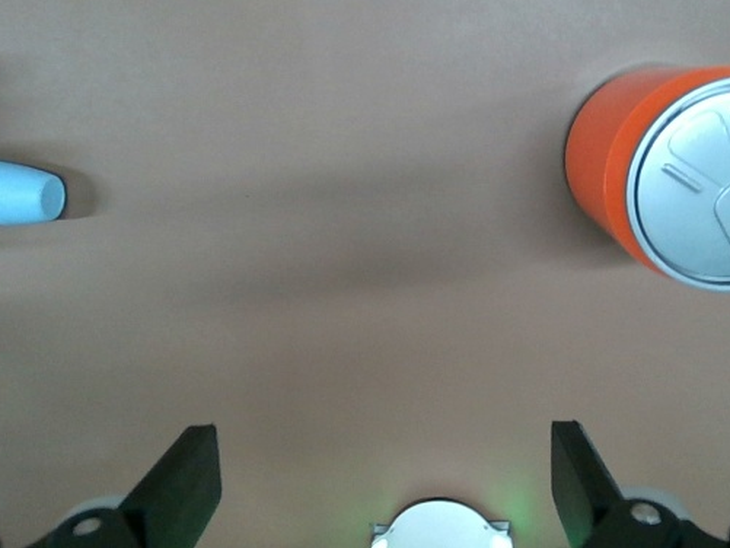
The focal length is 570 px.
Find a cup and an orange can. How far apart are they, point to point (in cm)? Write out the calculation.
Cup: at (6, 194), depth ≈ 60.2 cm
Orange can: at (711, 179), depth ≈ 41.5 cm
Offset across the image ≈ 66.3 cm
Depth offset = 60.2 − 41.5 = 18.7 cm
Distance = √(offset across the image² + depth offset²) = √(66.3² + 18.7²) = 68.9 cm
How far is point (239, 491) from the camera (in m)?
0.763
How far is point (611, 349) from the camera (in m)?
0.673
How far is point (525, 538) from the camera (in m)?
0.752
